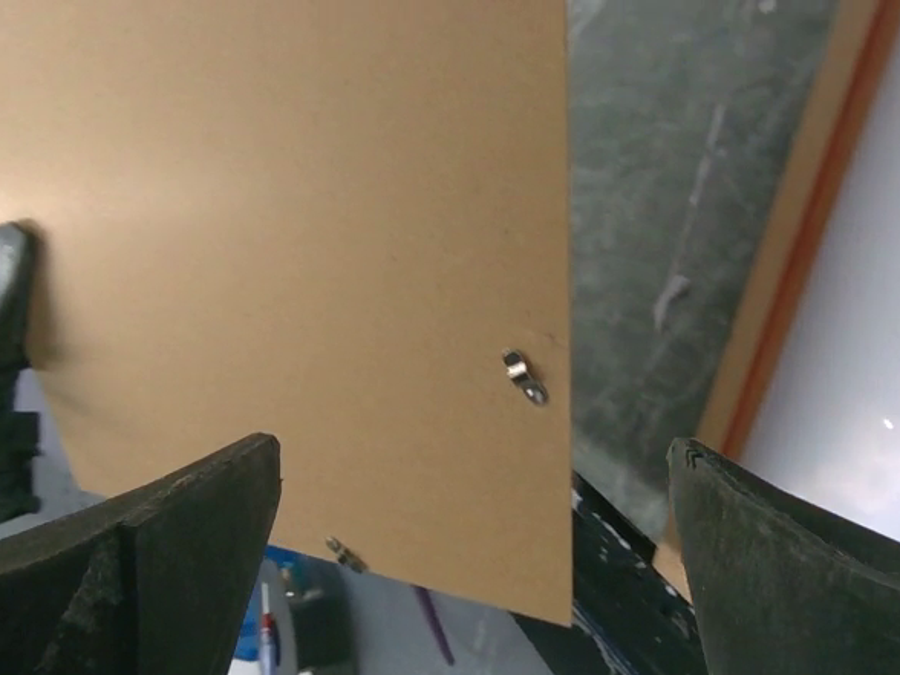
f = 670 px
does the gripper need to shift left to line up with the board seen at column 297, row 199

yes

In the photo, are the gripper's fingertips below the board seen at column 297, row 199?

yes

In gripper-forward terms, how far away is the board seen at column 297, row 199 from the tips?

approx. 4.7in

